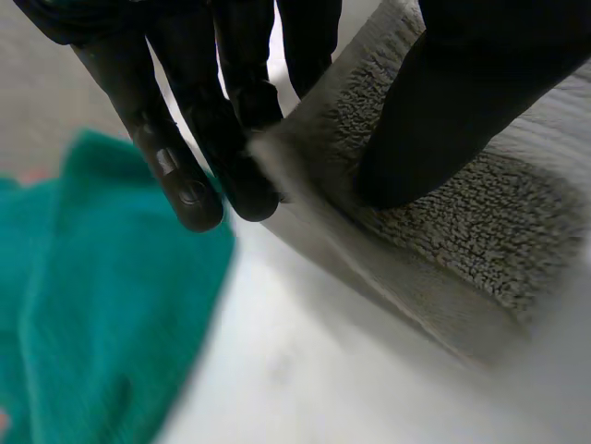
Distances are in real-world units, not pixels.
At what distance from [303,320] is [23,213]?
255 millimetres

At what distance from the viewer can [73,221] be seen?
28.8cm

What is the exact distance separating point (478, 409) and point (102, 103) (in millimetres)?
675

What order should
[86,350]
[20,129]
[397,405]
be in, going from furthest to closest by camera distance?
1. [20,129]
2. [86,350]
3. [397,405]

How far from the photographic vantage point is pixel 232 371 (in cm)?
23.9

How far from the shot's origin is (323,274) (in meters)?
0.222

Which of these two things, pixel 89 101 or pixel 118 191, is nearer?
pixel 118 191

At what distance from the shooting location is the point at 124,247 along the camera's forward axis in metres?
0.279

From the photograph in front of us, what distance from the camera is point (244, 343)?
0.795ft

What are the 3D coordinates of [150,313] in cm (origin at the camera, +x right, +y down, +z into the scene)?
(-10.4, 6.3, 25.8)

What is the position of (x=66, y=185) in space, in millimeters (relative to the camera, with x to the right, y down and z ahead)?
(-195, -34, 305)

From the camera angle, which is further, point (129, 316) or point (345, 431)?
point (129, 316)

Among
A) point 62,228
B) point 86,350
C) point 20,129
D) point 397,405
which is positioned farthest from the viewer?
point 20,129

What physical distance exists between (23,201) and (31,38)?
1.242 feet

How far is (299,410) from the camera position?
7.75 inches

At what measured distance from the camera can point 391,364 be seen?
0.570 ft

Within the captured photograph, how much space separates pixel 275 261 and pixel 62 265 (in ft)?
0.525

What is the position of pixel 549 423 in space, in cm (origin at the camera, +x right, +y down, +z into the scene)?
(9.2, 7.2, 13.0)

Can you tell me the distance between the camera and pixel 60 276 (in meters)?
0.264

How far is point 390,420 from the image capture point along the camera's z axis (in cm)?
16.4

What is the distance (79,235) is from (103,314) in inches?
2.75

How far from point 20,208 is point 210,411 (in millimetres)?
232

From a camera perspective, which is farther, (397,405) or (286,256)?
(286,256)
